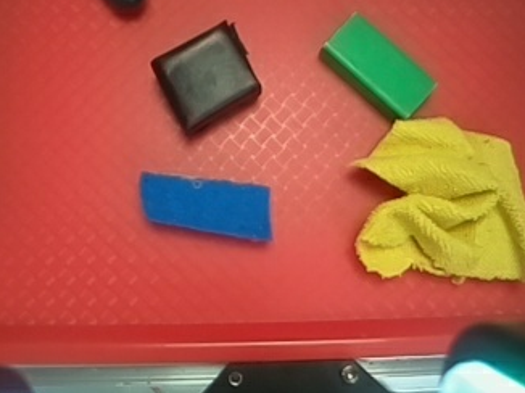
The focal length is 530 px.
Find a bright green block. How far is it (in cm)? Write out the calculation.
Location: (377, 65)
Opposite edges: (337, 32), (421, 107)
Apparent size = √((421 - 337)² + (107 - 32)²) = 113 px
True size ≈ 6.2 cm
Depth = focal length × true size / apparent size = 530 × 6.2 / 113 = 29.1 cm
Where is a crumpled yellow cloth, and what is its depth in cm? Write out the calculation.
Location: (450, 202)
Opposite edges: (450, 279), (453, 123)
Apparent size = √((453 - 450)² + (279 - 123)²) = 156 px
True size ≈ 8.4 cm
Depth = focal length × true size / apparent size = 530 × 8.4 / 156 = 28.5 cm
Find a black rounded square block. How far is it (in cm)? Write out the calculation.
Location: (206, 74)
Opposite edges: (168, 99), (247, 58)
Apparent size = √((247 - 168)² + (99 - 58)²) = 89 px
True size ≈ 4.6 cm
Depth = focal length × true size / apparent size = 530 × 4.6 / 89 = 27.4 cm
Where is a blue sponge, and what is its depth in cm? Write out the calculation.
Location: (206, 206)
Opposite edges: (143, 200), (269, 215)
Apparent size = √((269 - 143)² + (215 - 200)²) = 127 px
True size ≈ 6.7 cm
Depth = focal length × true size / apparent size = 530 × 6.7 / 127 = 28.0 cm
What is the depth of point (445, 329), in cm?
28.4
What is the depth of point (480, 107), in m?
0.303
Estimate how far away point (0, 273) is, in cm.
28.5
